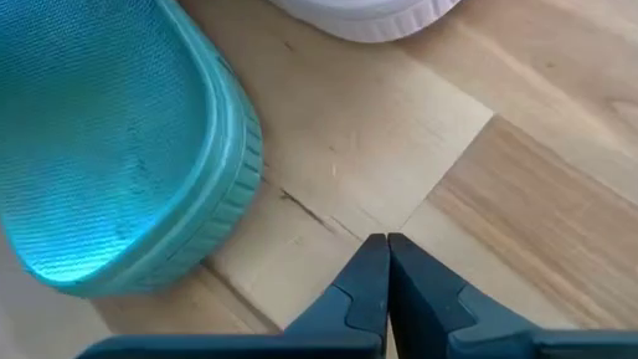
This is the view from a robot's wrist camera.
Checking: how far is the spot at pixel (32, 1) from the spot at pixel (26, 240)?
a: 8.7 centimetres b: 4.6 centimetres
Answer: a
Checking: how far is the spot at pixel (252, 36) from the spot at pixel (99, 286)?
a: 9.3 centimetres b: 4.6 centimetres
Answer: a
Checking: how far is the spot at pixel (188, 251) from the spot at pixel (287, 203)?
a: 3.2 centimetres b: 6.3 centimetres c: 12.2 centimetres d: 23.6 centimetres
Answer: a
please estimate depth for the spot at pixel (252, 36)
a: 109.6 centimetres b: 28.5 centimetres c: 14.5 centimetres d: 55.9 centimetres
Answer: c
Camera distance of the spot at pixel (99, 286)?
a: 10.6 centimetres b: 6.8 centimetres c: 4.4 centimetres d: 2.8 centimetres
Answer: a
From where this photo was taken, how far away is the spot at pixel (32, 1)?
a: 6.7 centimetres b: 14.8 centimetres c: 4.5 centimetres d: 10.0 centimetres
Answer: b
